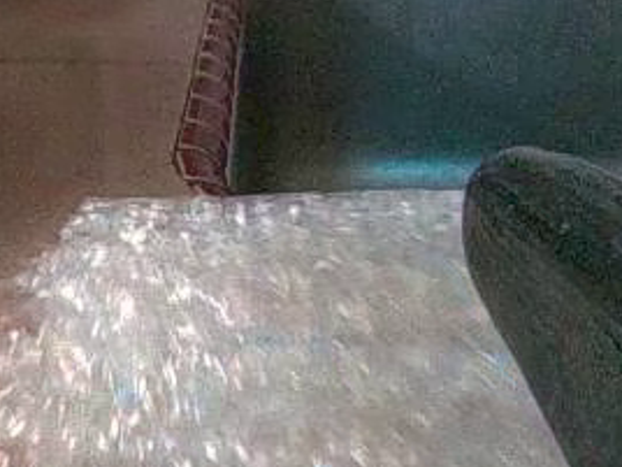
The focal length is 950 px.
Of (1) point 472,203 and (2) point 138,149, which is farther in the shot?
(2) point 138,149

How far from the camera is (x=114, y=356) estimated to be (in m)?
0.16

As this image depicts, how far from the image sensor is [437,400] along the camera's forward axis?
154 millimetres

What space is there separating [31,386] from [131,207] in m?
0.04

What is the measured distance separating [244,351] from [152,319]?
1.8cm

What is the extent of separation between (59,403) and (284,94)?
0.38 metres

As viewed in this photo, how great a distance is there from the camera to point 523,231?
9.6cm

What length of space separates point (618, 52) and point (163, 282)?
0.43 m

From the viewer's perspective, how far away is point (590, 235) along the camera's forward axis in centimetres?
8.7

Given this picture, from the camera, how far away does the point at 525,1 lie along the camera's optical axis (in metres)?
0.53

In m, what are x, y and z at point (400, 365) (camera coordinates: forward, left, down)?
(0.159, -0.014, 0.021)

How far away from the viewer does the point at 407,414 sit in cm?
15.2

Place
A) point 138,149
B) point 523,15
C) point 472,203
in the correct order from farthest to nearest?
point 523,15 → point 138,149 → point 472,203

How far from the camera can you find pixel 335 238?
179 millimetres

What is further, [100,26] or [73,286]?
[100,26]

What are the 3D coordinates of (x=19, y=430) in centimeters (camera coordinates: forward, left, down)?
(14.9, 4.7, 3.2)

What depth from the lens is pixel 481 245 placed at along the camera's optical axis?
0.11 m

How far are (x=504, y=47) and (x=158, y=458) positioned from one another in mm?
436

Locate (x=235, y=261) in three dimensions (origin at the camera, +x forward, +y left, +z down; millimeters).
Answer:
(174, 14, 5)

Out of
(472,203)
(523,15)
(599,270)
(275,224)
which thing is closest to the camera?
(599,270)

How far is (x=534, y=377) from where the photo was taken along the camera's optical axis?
3.87 inches

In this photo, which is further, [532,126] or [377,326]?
[532,126]

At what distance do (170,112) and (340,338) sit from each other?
175 millimetres
